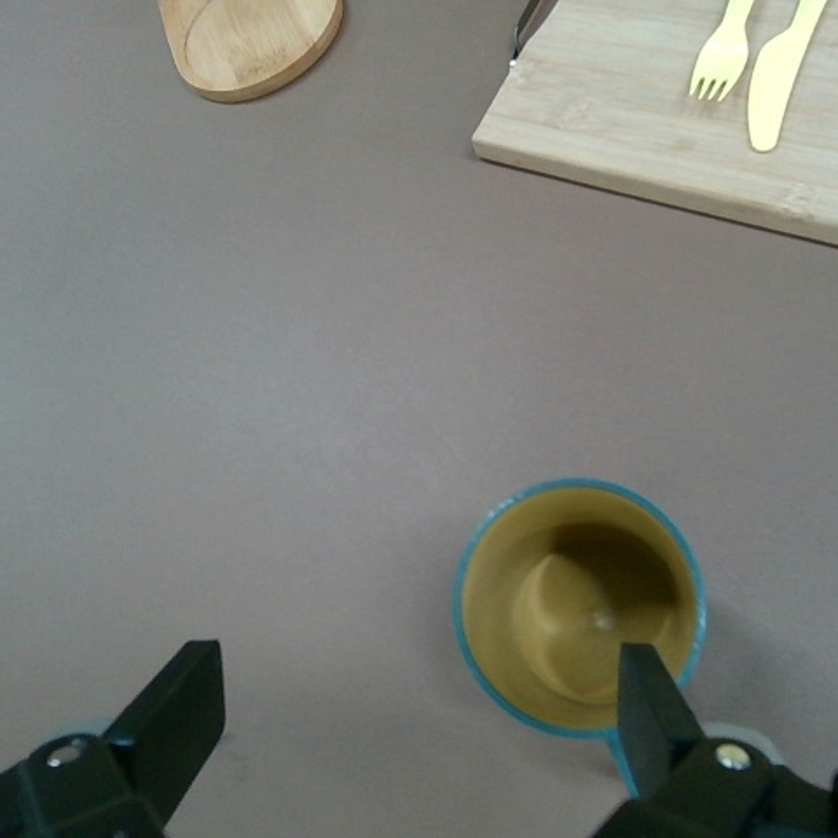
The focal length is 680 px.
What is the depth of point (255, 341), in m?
0.415
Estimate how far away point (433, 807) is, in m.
0.299
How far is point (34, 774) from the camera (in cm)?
10.2
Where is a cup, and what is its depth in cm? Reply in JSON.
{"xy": [575, 571], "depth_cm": 31.6}
